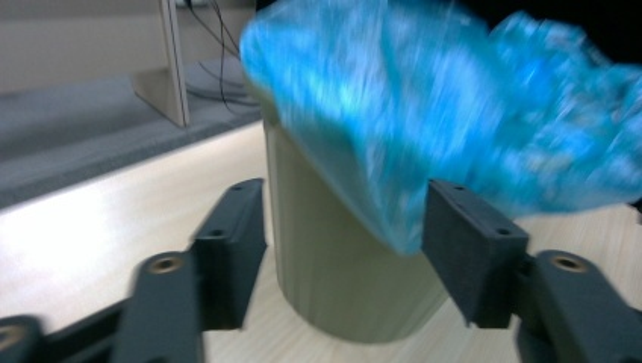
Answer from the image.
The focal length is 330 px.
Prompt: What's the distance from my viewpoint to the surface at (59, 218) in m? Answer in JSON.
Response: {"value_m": 0.336}

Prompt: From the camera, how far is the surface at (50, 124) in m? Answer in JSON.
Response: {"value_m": 1.611}

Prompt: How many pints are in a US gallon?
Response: 8 pints

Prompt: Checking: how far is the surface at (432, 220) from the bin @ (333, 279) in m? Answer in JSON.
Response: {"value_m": 0.135}

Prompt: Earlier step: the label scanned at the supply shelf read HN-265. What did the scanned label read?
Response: HN-265

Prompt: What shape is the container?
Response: It is roughly cylindrical, with a rounded base.

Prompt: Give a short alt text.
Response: Gripper facing a bin with a blue plastic liner

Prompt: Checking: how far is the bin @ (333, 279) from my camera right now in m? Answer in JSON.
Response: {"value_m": 0.219}

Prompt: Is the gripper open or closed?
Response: Open

